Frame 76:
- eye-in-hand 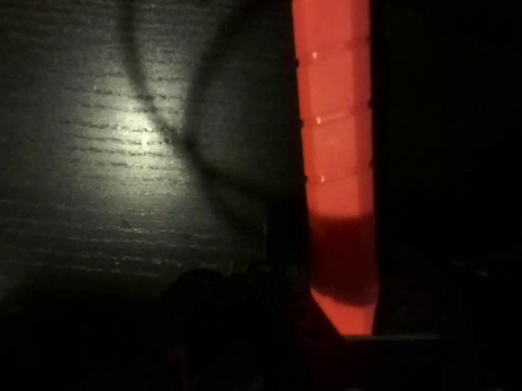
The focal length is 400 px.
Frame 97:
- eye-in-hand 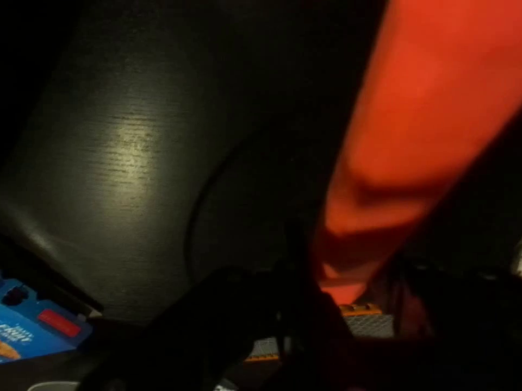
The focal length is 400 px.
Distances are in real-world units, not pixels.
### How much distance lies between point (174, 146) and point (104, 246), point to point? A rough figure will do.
around 150 millimetres

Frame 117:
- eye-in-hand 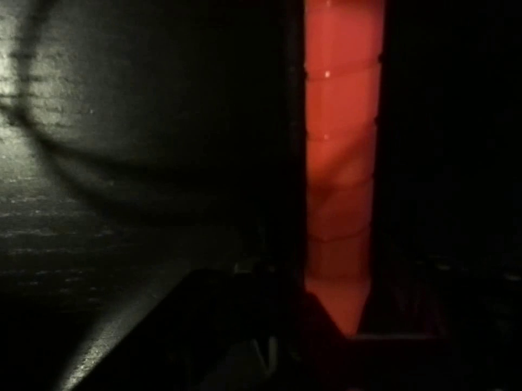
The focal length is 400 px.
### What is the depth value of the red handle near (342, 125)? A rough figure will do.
around 132 millimetres

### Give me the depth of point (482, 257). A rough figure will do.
around 192 millimetres

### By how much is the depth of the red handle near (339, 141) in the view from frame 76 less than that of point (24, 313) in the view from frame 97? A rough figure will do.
275 millimetres

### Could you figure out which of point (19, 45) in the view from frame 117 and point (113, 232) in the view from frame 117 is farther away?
point (113, 232) in the view from frame 117

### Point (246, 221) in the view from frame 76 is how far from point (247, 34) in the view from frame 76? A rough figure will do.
around 75 millimetres

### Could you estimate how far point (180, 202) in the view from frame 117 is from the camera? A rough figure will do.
around 160 millimetres

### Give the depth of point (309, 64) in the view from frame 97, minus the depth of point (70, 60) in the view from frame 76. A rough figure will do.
80 millimetres

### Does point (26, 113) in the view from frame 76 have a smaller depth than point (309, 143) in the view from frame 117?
no

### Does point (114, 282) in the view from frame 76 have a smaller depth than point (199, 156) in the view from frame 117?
no

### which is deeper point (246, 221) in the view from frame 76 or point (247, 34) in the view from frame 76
point (246, 221) in the view from frame 76

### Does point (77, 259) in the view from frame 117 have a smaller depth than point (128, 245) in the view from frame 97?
yes

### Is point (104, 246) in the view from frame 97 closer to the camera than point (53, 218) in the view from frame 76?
no

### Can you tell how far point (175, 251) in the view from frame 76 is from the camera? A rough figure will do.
around 181 millimetres

